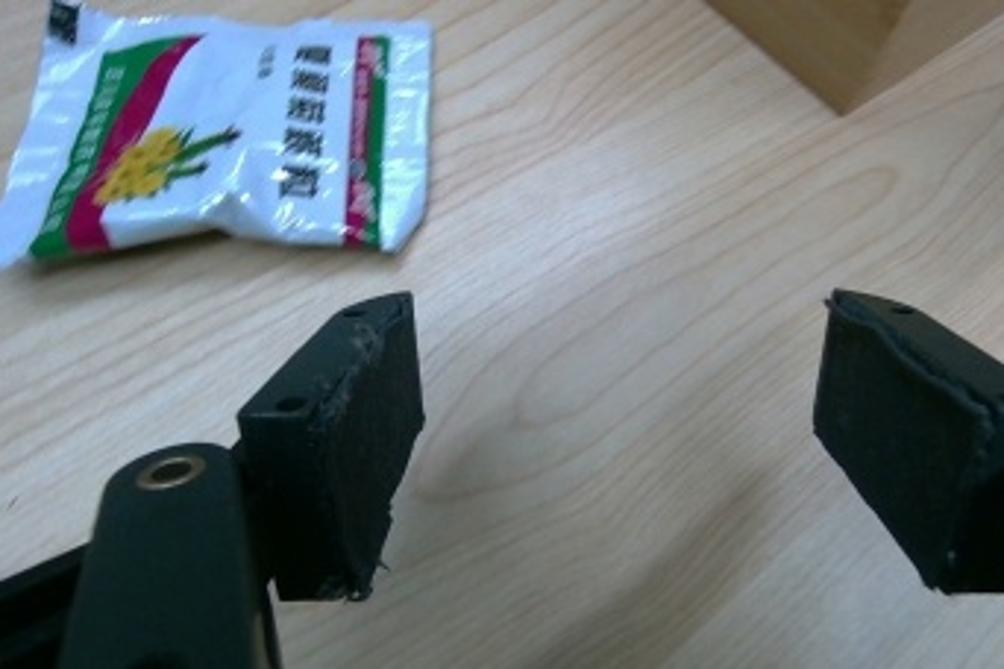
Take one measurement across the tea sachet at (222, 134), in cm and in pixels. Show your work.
Actual size ≈ 8.3 cm
Edge pixels: (22, 134), (430, 134)
Size in pixels = 430 − 22 = 408 px
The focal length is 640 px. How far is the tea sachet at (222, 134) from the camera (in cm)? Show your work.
Depth = focal length × actual size ÷ size in pixels = 640 × 8.3 ÷ 408 = 13.0 cm
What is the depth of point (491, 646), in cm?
10.3
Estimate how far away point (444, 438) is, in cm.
11.6
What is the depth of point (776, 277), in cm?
13.3
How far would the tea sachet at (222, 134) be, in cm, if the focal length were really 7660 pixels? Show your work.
Depth = focal length × actual size ÷ size in pixels = 7660 × 8.3 ÷ 408 = 155.8 cm
